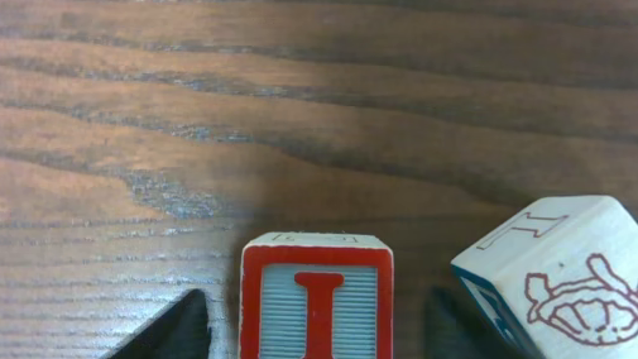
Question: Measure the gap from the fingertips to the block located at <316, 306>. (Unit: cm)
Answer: Roughly 1.4 centimetres

